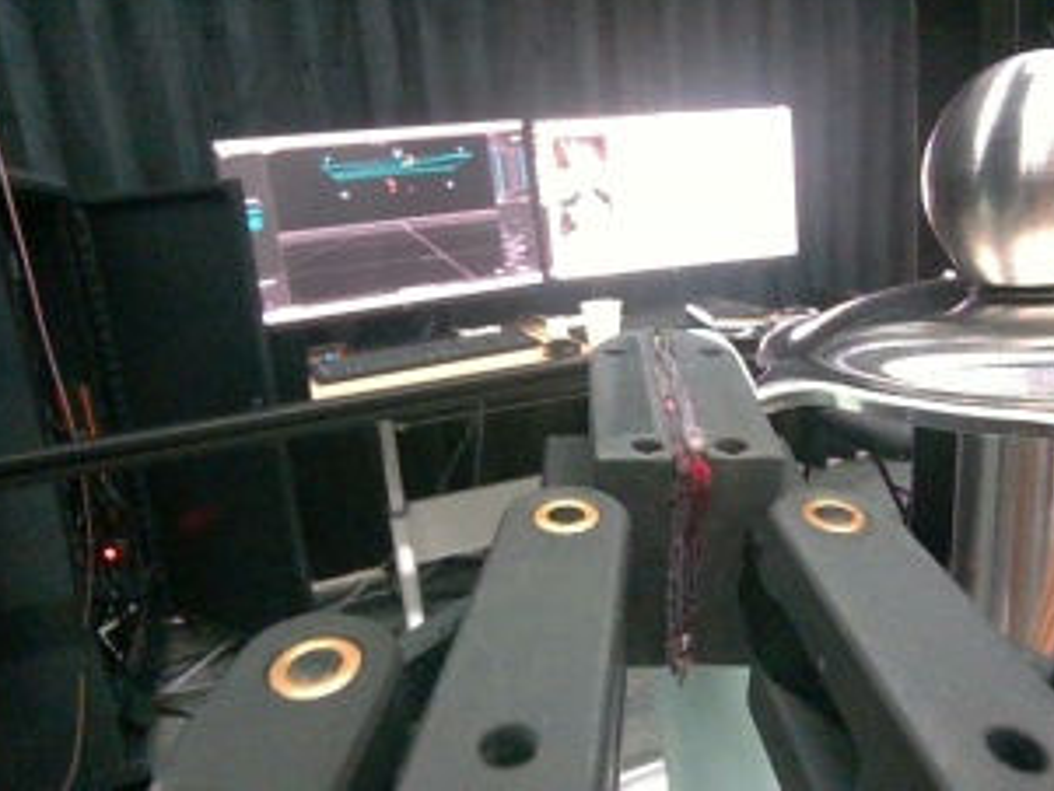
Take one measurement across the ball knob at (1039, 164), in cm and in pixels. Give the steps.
Physical size: about 3.5 cm
Endpoints: (1039, 50), (1039, 288)
Apparent size = 288 - 50 = 238 px
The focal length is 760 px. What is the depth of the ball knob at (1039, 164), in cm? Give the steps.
Depth = focal length * physical size / apparent size = 760 * 3.5 / 238 = 11.2 cm
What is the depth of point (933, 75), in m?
1.341
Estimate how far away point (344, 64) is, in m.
1.819
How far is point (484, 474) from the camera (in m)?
1.915
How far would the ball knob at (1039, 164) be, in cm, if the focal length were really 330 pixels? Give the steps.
Depth = focal length * physical size / apparent size = 330 * 3.5 / 238 = 4.9 cm
